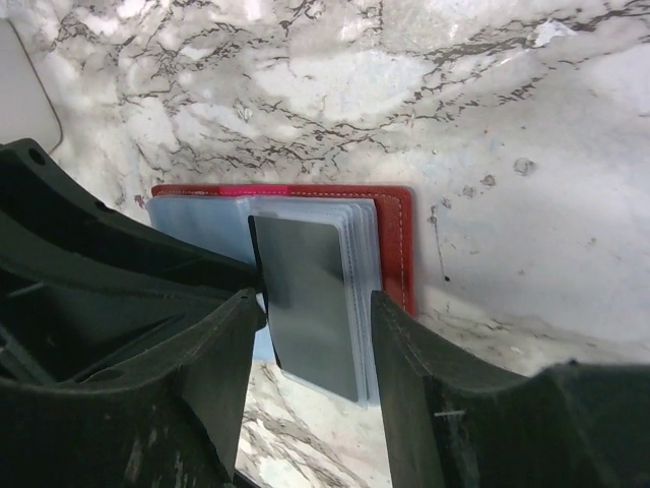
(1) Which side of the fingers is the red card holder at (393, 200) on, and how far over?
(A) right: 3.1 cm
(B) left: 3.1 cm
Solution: A
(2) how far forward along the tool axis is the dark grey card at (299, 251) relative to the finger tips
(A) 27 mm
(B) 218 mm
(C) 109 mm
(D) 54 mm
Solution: A
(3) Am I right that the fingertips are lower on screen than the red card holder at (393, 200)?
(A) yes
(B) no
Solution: A
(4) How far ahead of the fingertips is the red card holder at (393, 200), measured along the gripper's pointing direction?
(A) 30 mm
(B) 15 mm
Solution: A
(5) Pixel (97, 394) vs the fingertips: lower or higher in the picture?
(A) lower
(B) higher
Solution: A
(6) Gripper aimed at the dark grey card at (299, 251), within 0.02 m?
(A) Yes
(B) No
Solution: A
